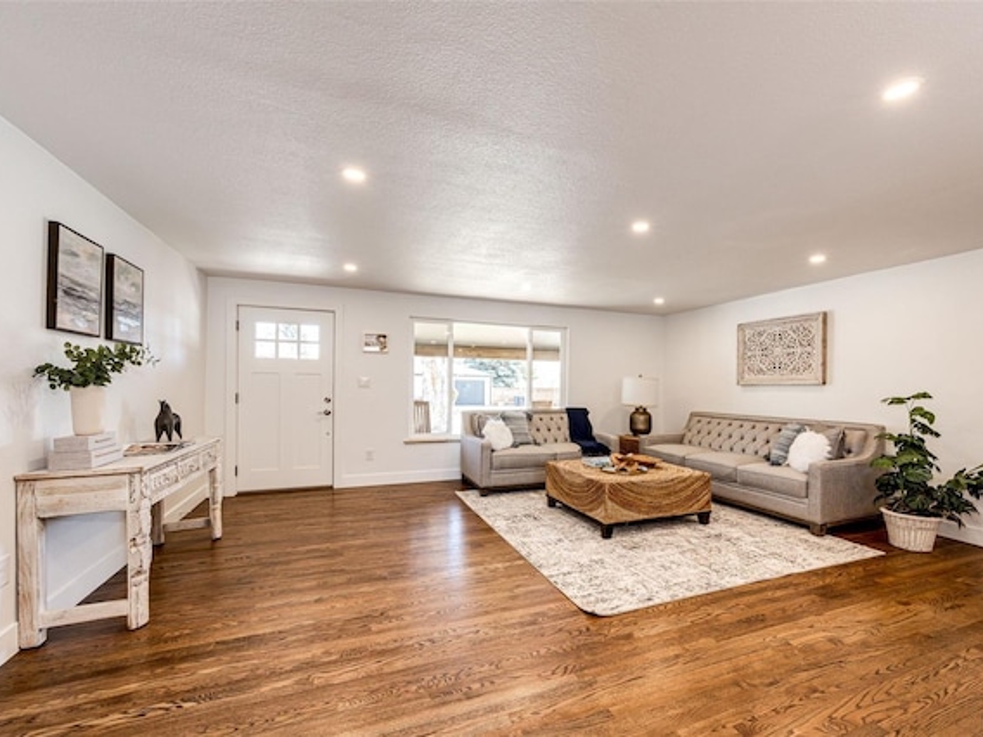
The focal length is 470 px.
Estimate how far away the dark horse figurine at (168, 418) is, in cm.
315.9
